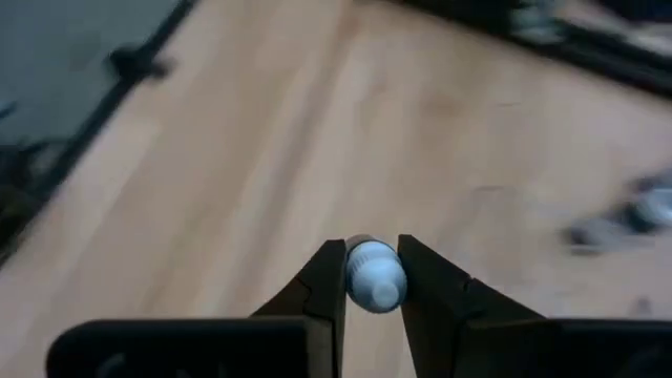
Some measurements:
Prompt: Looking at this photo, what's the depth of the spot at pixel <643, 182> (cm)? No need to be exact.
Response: 40 centimetres.

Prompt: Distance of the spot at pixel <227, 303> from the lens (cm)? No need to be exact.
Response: 27 centimetres.

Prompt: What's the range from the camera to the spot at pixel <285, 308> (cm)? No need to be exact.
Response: 6 centimetres.

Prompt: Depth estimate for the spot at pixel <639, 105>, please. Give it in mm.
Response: 464 millimetres.

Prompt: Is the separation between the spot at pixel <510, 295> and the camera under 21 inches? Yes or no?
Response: Yes.

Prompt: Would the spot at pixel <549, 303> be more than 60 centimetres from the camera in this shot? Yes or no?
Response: No.

